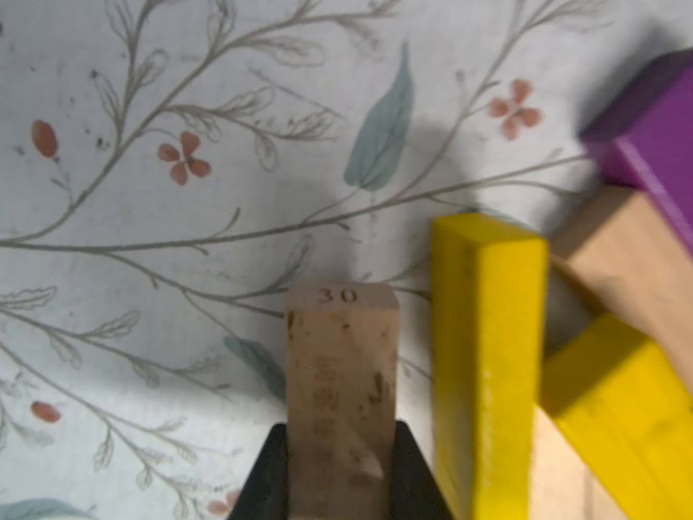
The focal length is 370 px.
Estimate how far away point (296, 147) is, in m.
0.093
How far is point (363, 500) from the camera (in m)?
0.082
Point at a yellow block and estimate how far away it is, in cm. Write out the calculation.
Position in the image: (619, 406)
Edges: (594, 473), (690, 397)
Size in pixels = √((690 - 594)² + (473 - 397)²) = 122 px
Real size ≈ 2.8 cm
Distance = focal length · real size / size in pixels = 370 · 2.8 / 122 = 8.5 cm
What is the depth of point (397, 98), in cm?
9.3
